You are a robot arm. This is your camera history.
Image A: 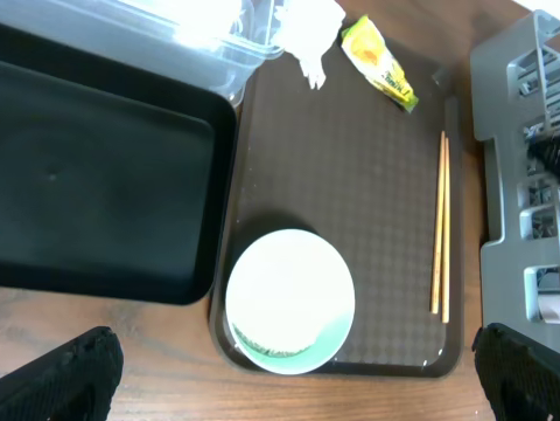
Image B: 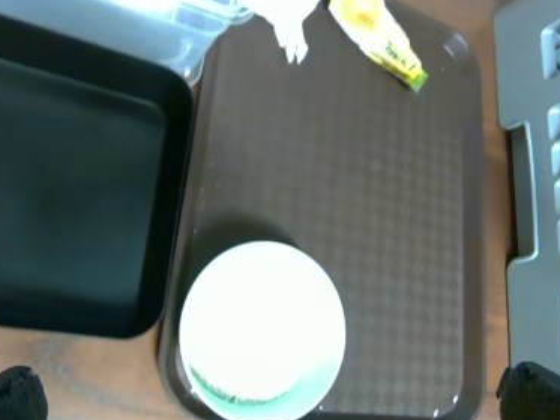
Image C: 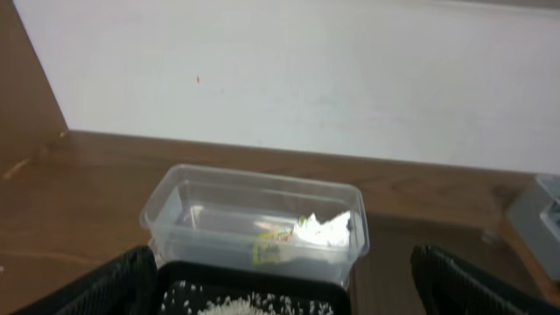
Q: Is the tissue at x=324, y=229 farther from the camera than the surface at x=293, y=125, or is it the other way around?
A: The surface at x=293, y=125
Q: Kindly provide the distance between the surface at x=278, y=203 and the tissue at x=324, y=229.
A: 9.4 cm
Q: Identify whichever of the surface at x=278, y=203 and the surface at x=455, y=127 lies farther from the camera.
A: The surface at x=455, y=127
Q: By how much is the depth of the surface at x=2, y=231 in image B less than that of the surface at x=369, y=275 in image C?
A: 14.8 cm
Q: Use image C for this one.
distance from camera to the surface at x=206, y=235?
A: 38.2 cm
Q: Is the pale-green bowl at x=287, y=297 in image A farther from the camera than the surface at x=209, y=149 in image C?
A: No
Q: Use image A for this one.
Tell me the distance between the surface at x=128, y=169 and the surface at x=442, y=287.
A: 36.9 cm
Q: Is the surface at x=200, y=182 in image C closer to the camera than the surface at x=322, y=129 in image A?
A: No
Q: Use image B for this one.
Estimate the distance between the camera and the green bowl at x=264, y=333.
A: 35.5 cm
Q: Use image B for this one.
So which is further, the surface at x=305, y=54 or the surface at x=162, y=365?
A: The surface at x=305, y=54
